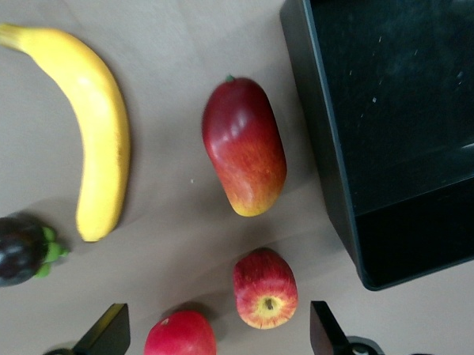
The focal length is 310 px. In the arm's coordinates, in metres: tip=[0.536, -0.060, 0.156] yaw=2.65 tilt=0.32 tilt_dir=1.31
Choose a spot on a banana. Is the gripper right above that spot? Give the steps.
Banana: pixel (68, 61)
Spot straight below the gripper: (217, 193)
Error right in the image ≈ -0.106 m
Error up in the image ≈ 0.127 m
Image right, in the arm's axes = (cos(yaw), sin(yaw)) = (cos(2.65), sin(2.65)) = (-0.882, 0.472)
Image up, in the arm's axes = (-sin(yaw), cos(yaw)) = (-0.472, -0.882)
Move = error right × image right + error up × image up = -0.106 × (-0.882, 0.472) + 0.127 × (-0.472, -0.882) = (0.034, -0.162) m
Goal = tip + move = (0.536, -0.060) + (0.034, -0.162) = (0.570, -0.222) m
Length of the move = √(0.034² + (-0.162)²) = 0.166 m
Lined up (within 0.02 m)? 0.166 ≥ 0.02, so no
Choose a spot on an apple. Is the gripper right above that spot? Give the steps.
Apple: pixel (263, 278)
Spot straight below the gripper: (217, 193)
Error right in the image ≈ 0.039 m
Error up in the image ≈ -0.065 m
Image right, in the arm's axes = (cos(yaw), sin(yaw)) = (cos(2.65), sin(2.65)) = (-0.882, 0.472)
Image up, in the arm's axes = (-sin(yaw), cos(yaw)) = (-0.472, -0.882)
Move = error right × image right + error up × image up = 0.039 × (-0.882, 0.472) + (-0.065) × (-0.472, -0.882) = (-0.004, 0.076) m
Goal = tip + move = (0.536, -0.060) + (-0.004, 0.076) = (0.532, 0.016) m
Length of the move = √((-0.004)² + 0.076²) = 0.076 m
Lined up (within 0.02 m)? 0.076 ≥ 0.02, so no
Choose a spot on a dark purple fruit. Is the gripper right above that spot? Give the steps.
Dark purple fruit: pixel (15, 241)
Spot straight below the gripper: (217, 193)
Error right in the image ≈ -0.178 m
Error up in the image ≈ -0.016 m
Image right, in the arm's axes = (cos(yaw), sin(yaw)) = (cos(2.65), sin(2.65)) = (-0.882, 0.472)
Image up, in the arm's axes = (-sin(yaw), cos(yaw)) = (-0.472, -0.882)
Move = error right × image right + error up × image up = -0.178 × (-0.882, 0.472) + (-0.016) × (-0.472, -0.882) = (0.165, -0.070) m
Goal = tip + move = (0.536, -0.060) + (0.165, -0.070) = (0.701, -0.130) m
Length of the move = √(0.165² + (-0.070)²) = 0.179 m
Lined up (within 0.02 m)? 0.179 ≥ 0.02, so no
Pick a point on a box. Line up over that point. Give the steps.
Box: pixel (392, 73)
Spot straight below the gripper: (217, 193)
Error right in the image ≈ 0.166 m
Error up in the image ≈ 0.112 m
Image right, in the arm's axes = (cos(yaw), sin(yaw)) = (cos(2.65), sin(2.65)) = (-0.882, 0.472)
Image up, in the arm's axes = (-sin(yaw), cos(yaw)) = (-0.472, -0.882)
Move = error right × image right + error up × image up = 0.166 × (-0.882, 0.472) + 0.112 × (-0.472, -0.882) = (-0.199, -0.020) m
Goal = tip + move = (0.536, -0.060) + (-0.199, -0.020) = (0.337, -0.080) m
Length of the move = √((-0.199)² + (-0.020)²) = 0.200 m
Already lined up (within 0.02 m)? 0.200 ≥ 0.02, so no
